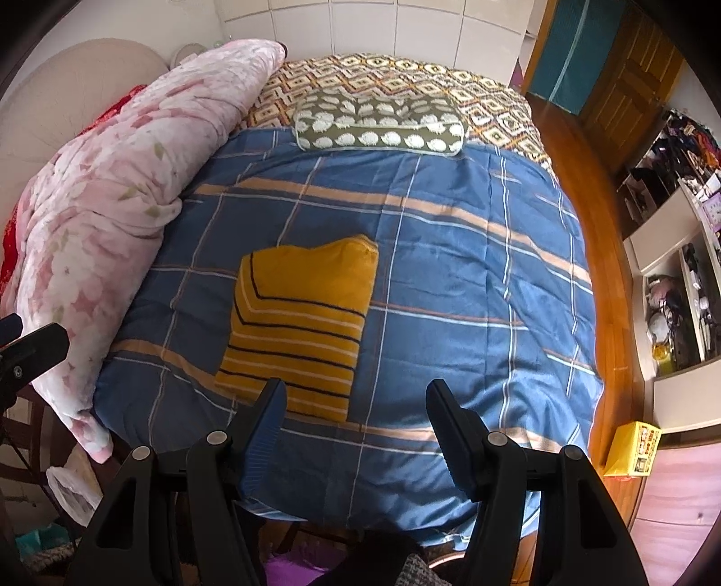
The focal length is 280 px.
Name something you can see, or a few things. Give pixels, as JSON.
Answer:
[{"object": "yellow box", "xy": [633, 448]}]

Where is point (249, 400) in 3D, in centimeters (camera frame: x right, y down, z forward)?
(-17.4, 14.7, 41.1)

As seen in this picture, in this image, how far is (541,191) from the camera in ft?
1.847

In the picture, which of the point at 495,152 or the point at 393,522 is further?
the point at 495,152

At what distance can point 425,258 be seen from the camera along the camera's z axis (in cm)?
49.7

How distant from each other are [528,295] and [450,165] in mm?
358

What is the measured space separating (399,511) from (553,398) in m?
0.332

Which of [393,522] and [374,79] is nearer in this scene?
[393,522]

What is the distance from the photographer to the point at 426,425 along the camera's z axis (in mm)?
395

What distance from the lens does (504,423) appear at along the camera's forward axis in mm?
383

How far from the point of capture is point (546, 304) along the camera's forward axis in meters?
0.449

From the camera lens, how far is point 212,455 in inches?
2.65

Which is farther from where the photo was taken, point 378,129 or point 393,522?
point 378,129

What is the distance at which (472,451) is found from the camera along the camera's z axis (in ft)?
0.234

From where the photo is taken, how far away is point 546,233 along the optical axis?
51.2 cm

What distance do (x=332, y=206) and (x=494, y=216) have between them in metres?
0.351

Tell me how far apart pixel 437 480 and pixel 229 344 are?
0.397m

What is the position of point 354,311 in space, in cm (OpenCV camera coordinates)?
(-0.3, 0.2, 42.6)
